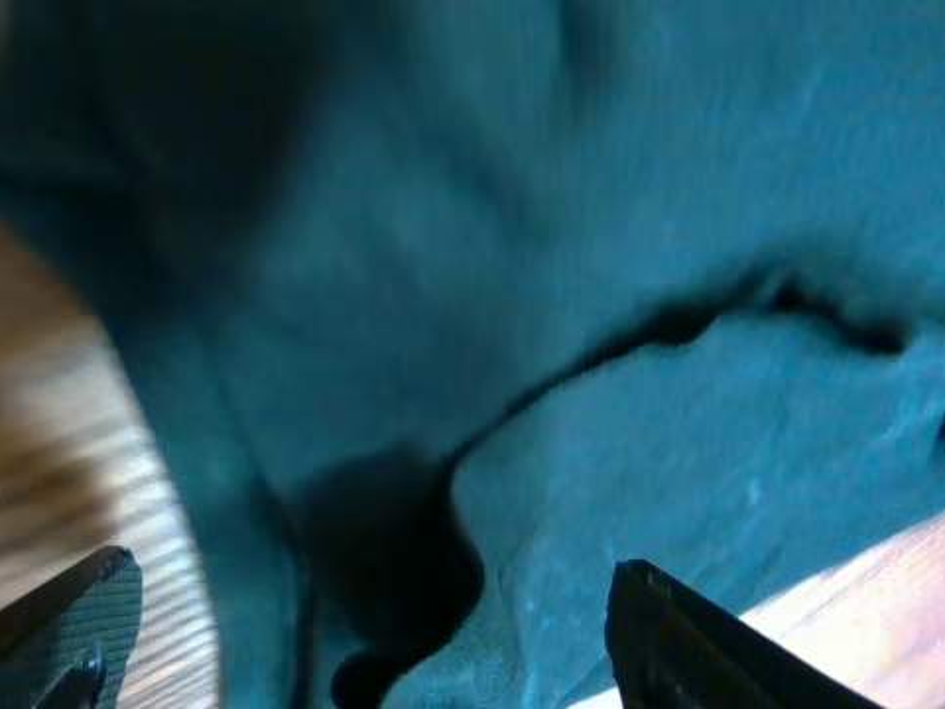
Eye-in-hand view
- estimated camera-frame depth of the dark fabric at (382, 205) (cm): 9
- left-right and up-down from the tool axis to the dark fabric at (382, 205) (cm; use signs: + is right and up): +0, +5
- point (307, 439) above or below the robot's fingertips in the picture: above
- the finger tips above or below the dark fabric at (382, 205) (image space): below
